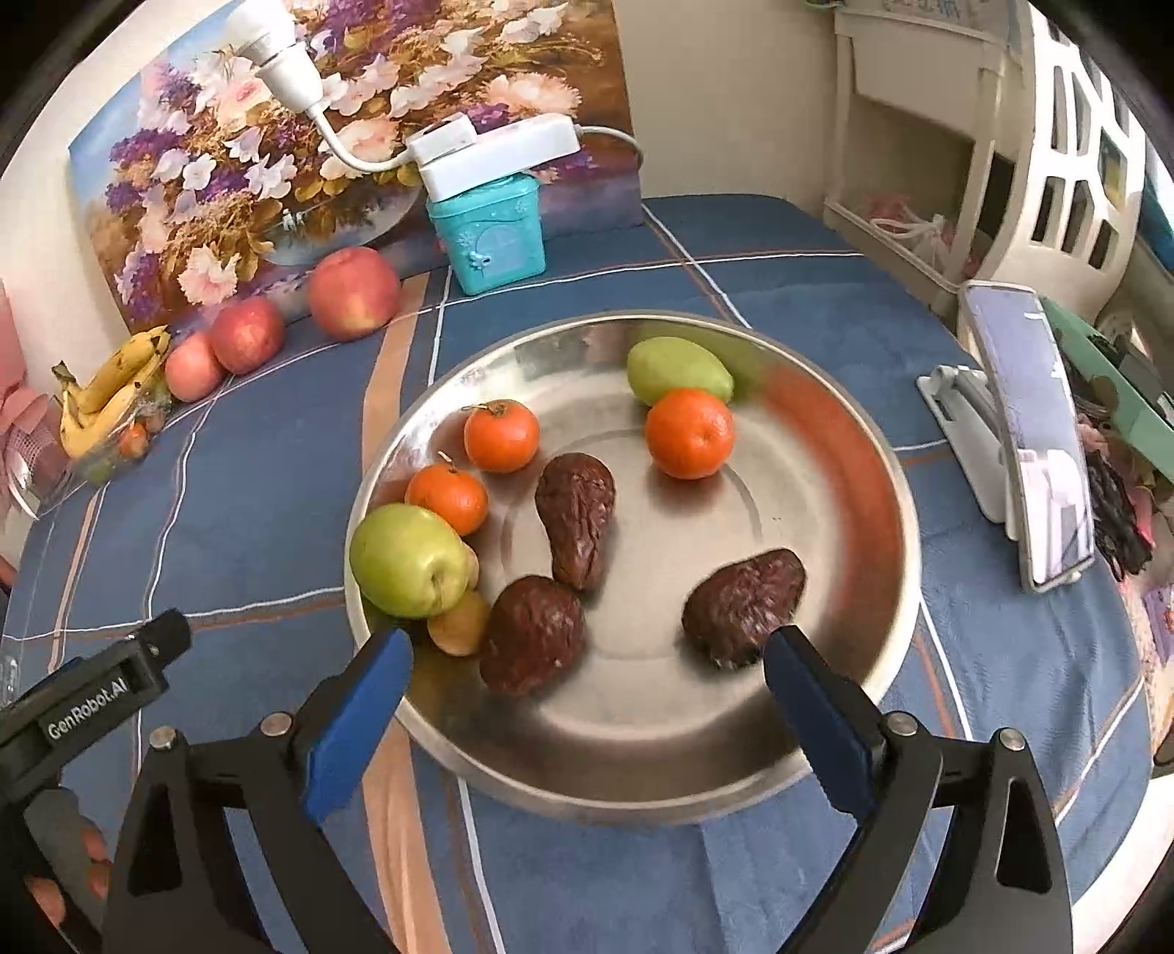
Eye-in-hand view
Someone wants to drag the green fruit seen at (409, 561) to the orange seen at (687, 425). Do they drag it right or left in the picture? right
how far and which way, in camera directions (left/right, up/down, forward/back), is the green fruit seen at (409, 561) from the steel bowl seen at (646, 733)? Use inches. 3.0 inches to the left, 2.4 inches up and 0.4 inches back
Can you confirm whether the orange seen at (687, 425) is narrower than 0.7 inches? no
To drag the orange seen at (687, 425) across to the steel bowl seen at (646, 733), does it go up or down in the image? down
